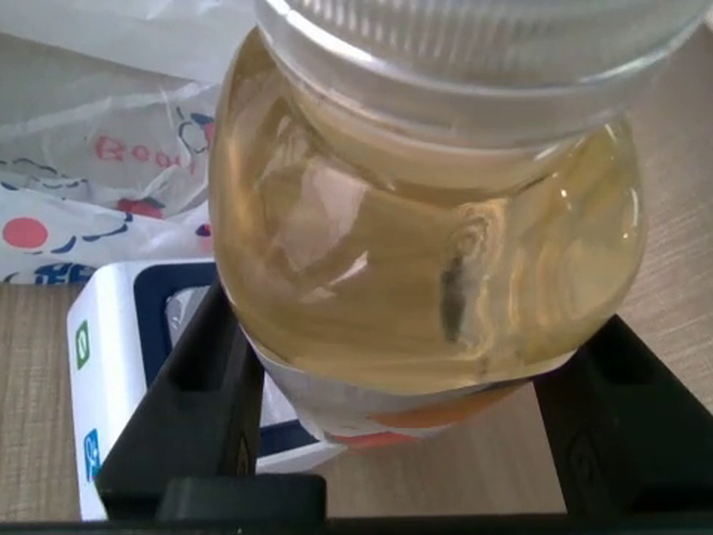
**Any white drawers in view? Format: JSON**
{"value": false}

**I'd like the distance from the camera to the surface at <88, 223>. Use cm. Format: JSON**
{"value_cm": 19.1}

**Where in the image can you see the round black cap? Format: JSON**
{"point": null}

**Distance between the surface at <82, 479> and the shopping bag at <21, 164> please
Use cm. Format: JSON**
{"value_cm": 16.4}

